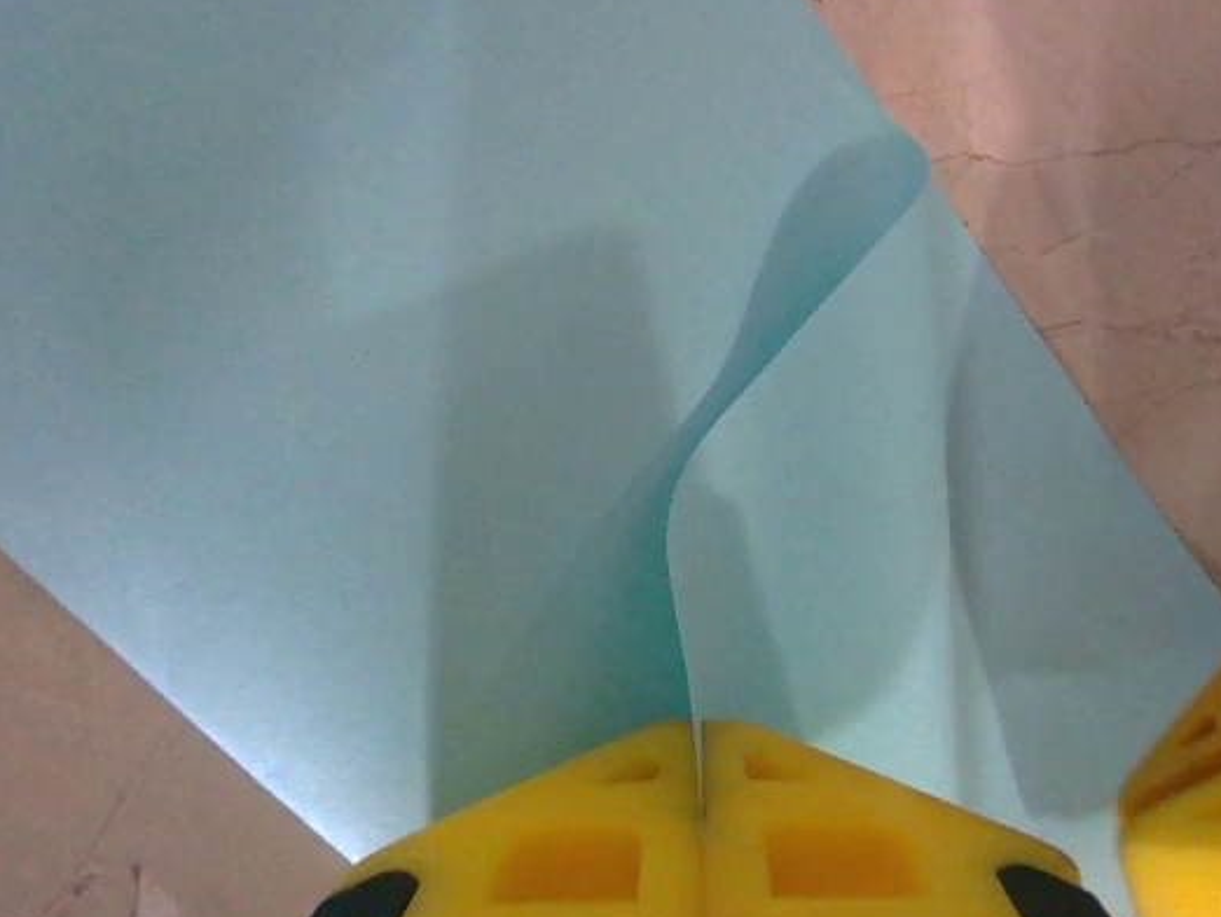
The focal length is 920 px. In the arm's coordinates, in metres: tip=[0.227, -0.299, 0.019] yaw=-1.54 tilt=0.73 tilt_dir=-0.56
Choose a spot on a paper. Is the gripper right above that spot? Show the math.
Paper: pixel (309, 214)
Going straight down, the gripper lands at: (687, 767)
Error right in the image ≈ -0.039 m
Error up in the image ≈ 0.054 m
Image right, in the arm's axes = (cos(yaw), sin(yaw)) = (cos(-1.54), sin(-1.54)) = (0.031, -1.000)
Image up, in the arm's axes = (-sin(yaw), cos(yaw)) = (1.000, 0.031)
Move = error right × image right + error up × image up = -0.039 × (0.031, -1.000) + 0.054 × (1.000, 0.031) = (0.053, 0.041) m
New position = tip + move = (0.227, -0.299) + (0.053, 0.041) = (0.280, -0.258) m
Length of the move = √(0.053² + 0.041²) = 0.067 m
Lined up (within 0.02 m)? 0.067 ≥ 0.02, so no
